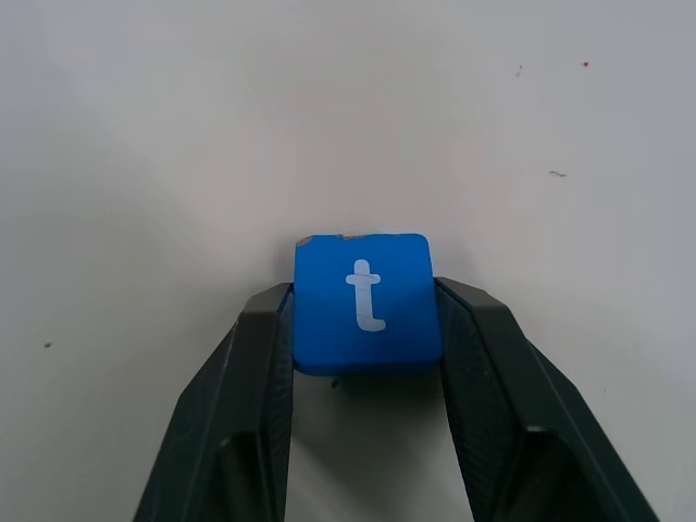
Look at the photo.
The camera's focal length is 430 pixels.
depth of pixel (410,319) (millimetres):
92
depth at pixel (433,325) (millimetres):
91
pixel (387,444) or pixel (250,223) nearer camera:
pixel (387,444)
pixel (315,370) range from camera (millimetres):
89
